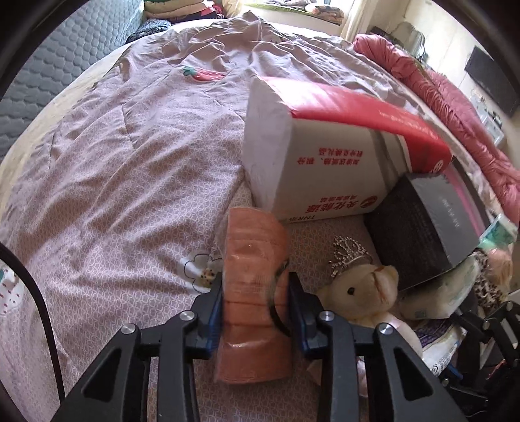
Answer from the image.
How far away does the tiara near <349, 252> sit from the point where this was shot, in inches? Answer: 4.7 in
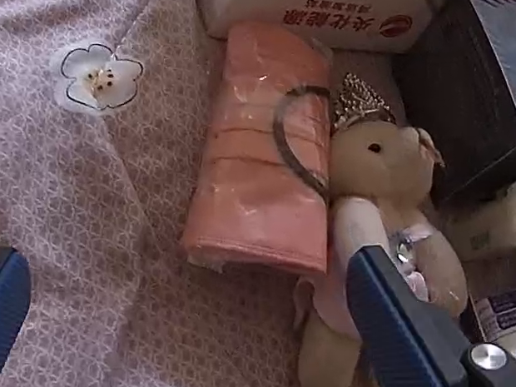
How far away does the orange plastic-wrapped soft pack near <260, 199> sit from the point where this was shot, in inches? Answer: 6.1 in
